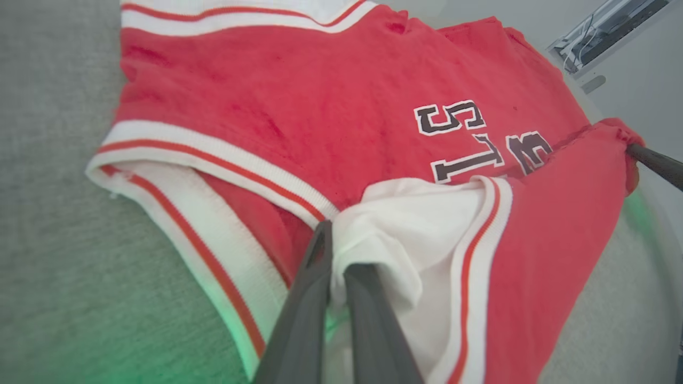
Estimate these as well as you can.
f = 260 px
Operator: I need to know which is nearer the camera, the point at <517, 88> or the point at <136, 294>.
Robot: point at <136, 294>
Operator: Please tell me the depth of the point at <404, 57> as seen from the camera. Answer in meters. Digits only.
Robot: 0.191
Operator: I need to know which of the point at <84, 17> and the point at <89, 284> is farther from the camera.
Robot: point at <84, 17>
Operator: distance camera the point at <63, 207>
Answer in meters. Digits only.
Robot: 0.092
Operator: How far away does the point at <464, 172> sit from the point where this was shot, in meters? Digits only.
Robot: 0.162
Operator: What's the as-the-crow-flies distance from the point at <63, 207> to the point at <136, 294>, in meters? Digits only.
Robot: 0.043
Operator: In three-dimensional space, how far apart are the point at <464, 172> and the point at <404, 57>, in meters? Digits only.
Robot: 0.096
